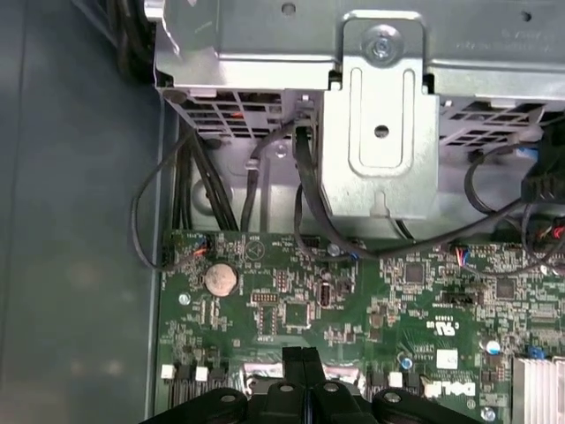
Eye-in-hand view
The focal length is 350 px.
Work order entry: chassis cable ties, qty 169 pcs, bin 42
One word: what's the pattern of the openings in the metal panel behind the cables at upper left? Grid
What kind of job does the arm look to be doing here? Working inside an electronics chassis
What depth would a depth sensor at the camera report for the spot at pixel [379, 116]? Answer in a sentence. I'd estimate 14.5 centimeters.
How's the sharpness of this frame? Slightly soft, fine print hard to read
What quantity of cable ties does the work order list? The work order lists 169 pcs of chassis cable ties.
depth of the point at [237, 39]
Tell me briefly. Maybe 14.8 centimeters.
